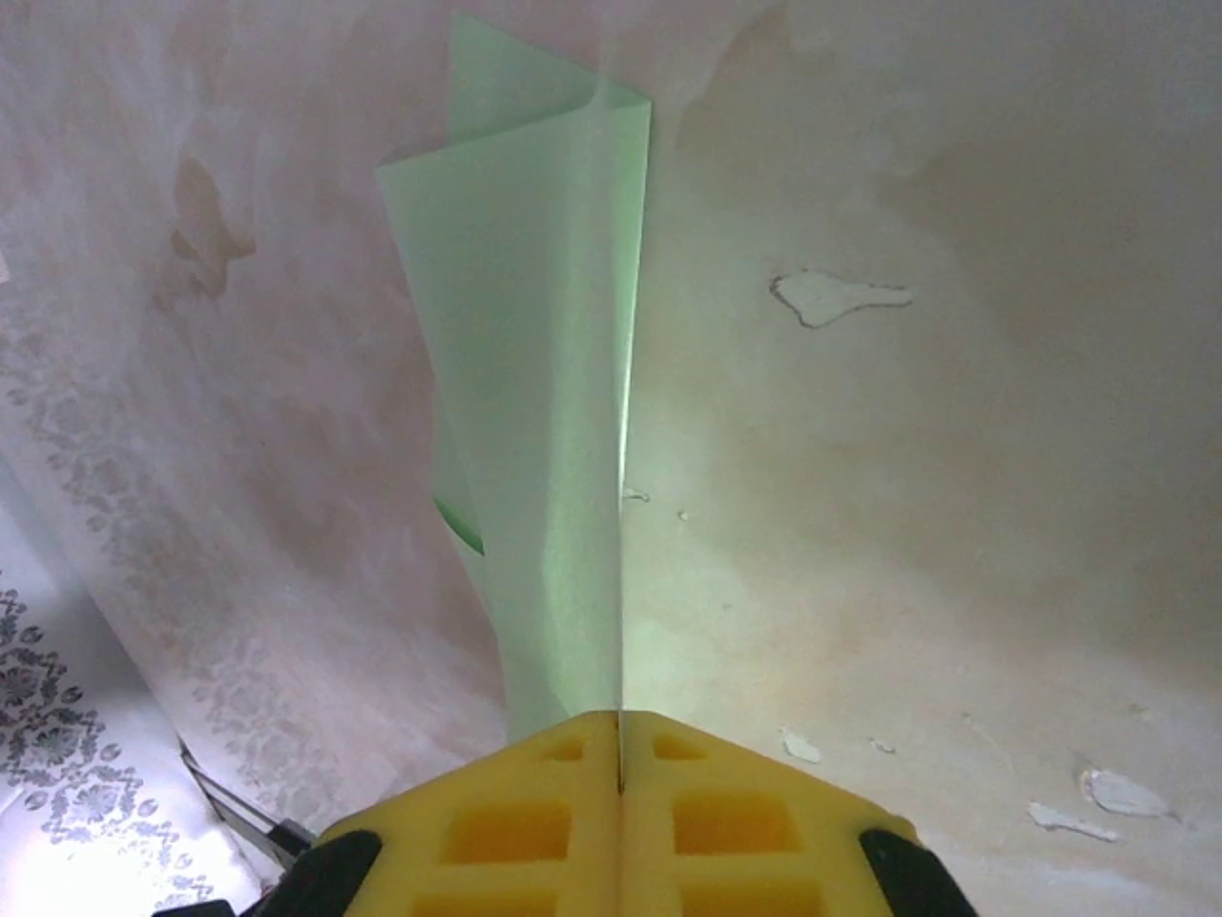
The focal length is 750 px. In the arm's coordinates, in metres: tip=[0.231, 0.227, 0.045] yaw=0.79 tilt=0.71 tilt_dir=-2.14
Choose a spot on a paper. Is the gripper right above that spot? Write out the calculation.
Paper: at (516, 220)
Going straight down, the gripper lands at: (765, 594)
Gap right in the image ≈ -0.048 m
Gap up in the image ≈ 0.050 m
Image right, in the arm's axes = (cos(yaw), sin(yaw)) = (cos(0.79), sin(0.79)) = (0.704, 0.710)
Image up, in the arm's axes = (-sin(yaw), cos(yaw)) = (-0.710, 0.704)
Move = gap right · image right + gap up · image up = -0.048 · (0.704, 0.710) + 0.050 · (-0.710, 0.704) = (-0.069, 0.001) m
New position = tip + move = (0.231, 0.227) + (-0.069, 0.001) = (0.162, 0.228) m
Length of the move = √((-0.069)² + 0.001²) = 0.069 m
Lined up (within 0.02 m)? 0.069 ≥ 0.02, so no
